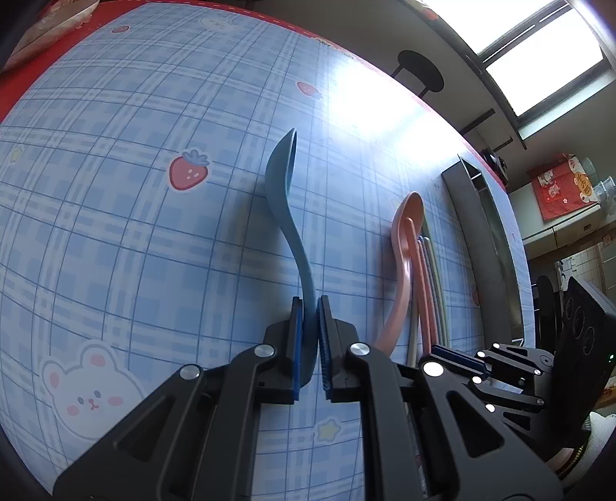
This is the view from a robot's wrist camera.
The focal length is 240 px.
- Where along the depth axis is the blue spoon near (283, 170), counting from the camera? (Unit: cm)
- around 12.9 centimeters
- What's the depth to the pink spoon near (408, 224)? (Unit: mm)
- around 178 millimeters
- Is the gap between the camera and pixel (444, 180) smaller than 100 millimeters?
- no
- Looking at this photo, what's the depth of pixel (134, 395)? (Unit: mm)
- around 74 millimeters
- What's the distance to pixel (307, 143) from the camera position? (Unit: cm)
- around 17.6 centimeters
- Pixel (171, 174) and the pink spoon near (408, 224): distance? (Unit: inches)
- around 6.8 inches
